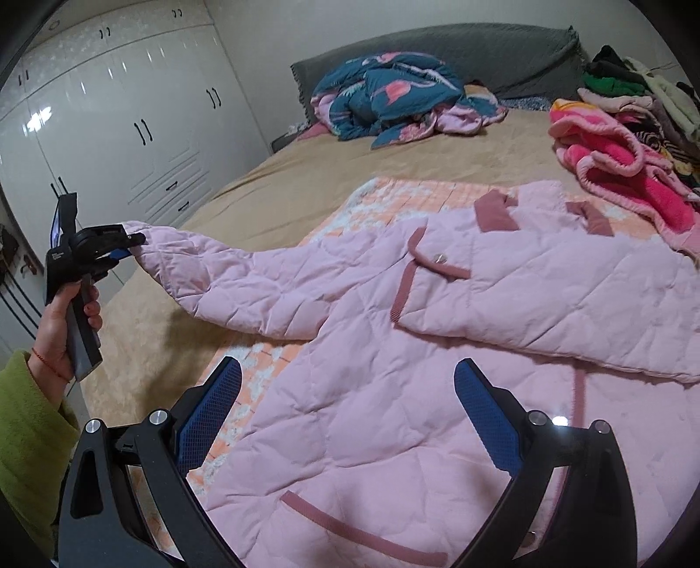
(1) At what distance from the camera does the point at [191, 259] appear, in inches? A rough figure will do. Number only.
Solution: 14
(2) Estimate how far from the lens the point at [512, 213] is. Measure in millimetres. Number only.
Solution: 346
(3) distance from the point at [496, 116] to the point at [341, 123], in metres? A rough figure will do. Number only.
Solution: 0.76
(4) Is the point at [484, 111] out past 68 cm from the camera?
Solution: yes
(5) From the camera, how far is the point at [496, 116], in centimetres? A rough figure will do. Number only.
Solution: 86
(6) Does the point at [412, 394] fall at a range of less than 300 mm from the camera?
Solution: yes
